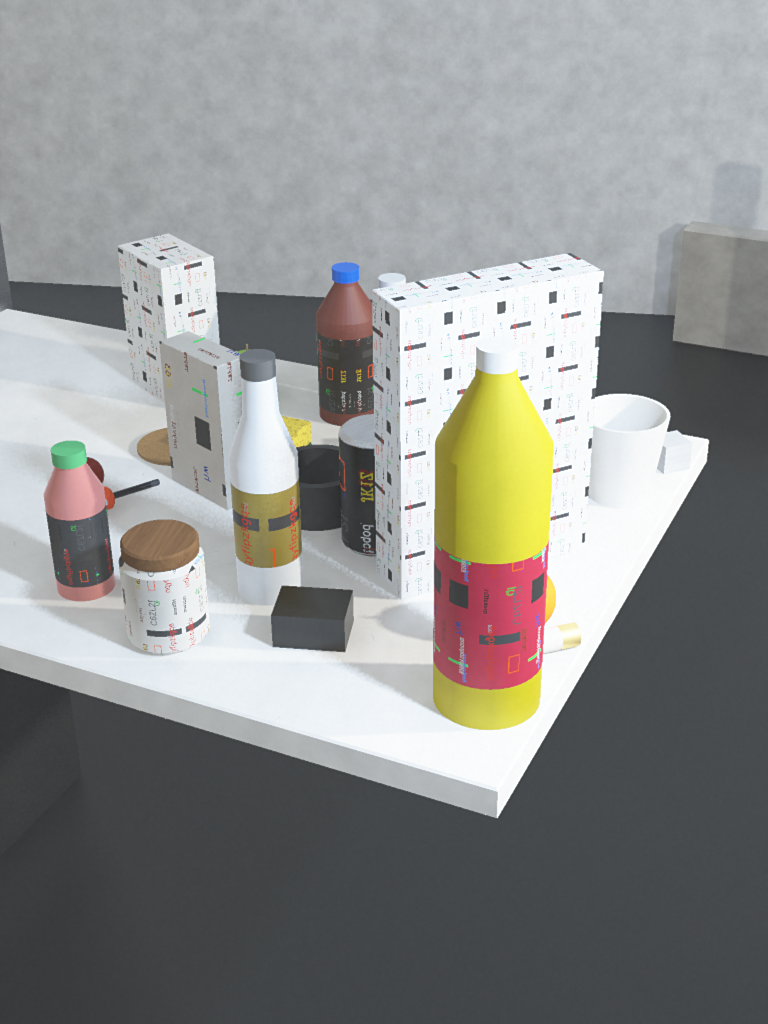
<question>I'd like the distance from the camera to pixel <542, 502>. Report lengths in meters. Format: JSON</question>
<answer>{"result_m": 1.06}</answer>
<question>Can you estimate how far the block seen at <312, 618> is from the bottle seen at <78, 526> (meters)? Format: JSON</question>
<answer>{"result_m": 0.23}</answer>
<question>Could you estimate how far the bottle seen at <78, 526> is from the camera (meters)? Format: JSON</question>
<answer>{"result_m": 1.27}</answer>
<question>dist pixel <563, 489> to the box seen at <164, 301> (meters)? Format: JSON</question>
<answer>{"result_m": 0.53}</answer>
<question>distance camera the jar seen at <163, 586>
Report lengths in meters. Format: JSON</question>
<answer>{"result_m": 1.20}</answer>
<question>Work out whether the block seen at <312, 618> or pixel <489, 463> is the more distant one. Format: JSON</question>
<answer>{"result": "block seen at <312, 618>"}</answer>
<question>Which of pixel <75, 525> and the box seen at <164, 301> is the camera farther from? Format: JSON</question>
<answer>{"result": "box seen at <164, 301>"}</answer>
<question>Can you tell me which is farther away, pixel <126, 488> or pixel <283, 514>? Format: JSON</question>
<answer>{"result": "pixel <126, 488>"}</answer>
